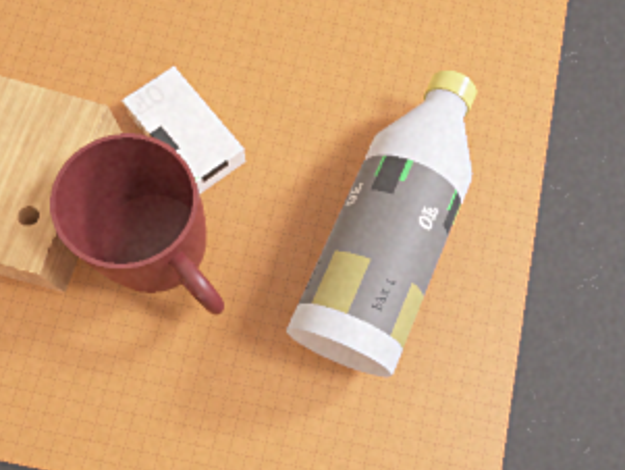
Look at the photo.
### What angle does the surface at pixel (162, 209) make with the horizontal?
about 1°

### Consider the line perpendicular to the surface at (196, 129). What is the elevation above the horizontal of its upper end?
about 90°

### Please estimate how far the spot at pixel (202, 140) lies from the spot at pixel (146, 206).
about 2.1 in

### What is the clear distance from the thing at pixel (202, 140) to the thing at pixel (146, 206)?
about 0.2 in

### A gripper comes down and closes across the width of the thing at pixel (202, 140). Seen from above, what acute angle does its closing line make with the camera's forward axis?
about 51°

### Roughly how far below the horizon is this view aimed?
about 70°

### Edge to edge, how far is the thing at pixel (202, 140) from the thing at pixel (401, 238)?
about 2.9 in

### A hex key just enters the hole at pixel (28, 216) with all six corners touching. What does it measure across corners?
about 0.5 in

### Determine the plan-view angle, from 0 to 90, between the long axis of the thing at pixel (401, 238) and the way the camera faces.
about 20°

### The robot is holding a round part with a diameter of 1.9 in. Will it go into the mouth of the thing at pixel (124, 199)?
yes

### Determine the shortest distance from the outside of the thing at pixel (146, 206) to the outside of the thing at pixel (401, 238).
about 1.4 in

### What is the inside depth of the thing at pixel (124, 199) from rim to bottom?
about 2.6 in

